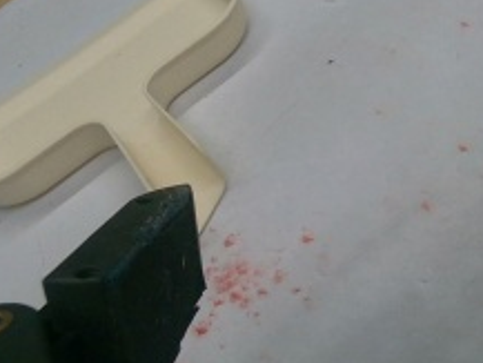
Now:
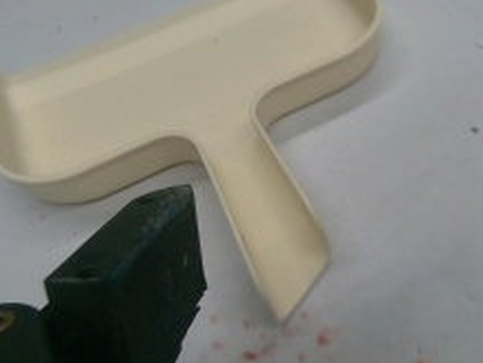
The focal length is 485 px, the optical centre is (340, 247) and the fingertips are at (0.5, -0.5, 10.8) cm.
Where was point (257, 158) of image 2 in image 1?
[163, 131]
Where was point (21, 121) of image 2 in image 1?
out of view
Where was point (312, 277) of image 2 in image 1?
[215, 200]
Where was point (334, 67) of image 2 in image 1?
[209, 42]
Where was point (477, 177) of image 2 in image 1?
[336, 94]
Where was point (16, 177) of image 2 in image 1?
out of view
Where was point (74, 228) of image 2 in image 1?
[26, 223]
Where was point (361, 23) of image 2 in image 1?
[224, 3]
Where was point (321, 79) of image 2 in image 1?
[199, 53]
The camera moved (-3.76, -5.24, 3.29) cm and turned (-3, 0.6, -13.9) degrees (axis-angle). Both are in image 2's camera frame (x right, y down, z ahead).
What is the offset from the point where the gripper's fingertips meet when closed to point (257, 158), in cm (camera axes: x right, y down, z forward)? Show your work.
Same point in image 1: (163, 131)
Lens distortion: small
Without the rotation = (163, 131) rotated by (3, -0.6, 13.9) degrees = (191, 63)
Parallax in y = 63 - 158 = -95 px
Pixels from centre = 63 - 247 = -184 px
Depth = (focal length * move down - pixels from centre * move ahead) / parallax = (485 * (-5.24) - (-184) * 3.29) / (-95) = (-2541.4 - (-605.36)) / (-95) = -1936.04 / (-95) = 20.4 cm
Right of the camera = (x - centre x) * depth / focal length = (257 - 340) * 20.4 / 485 = -3.5 cm
Down from the camera = (y - centre y) * depth / focal length = (158 - 247) * 20.4 / 485 = -3.7 cm
Offset = (right, down, depth) - fingertips = (-3.5, -3.7, 20.4) - (0.5, -0.5, 10.8) = (-4.0, -3.2, 9.6) cm
If I closed now, would that point be between the fingertips? no
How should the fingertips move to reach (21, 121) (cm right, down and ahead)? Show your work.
Same point in image 1: out of view, so can't triangulate
Depth: about 22.0 cm
Right of the camera: about -14.7 cm
Down from the camera: about -5.8 cm
Offset = (right, down, depth) - fingertips = (-14.7, -5.8, 22.0) - (0.5, -0.5, 10.8) = (-15.2, -5.3, 11.2) cm
If I closed now, would that point be between the fingertips? no
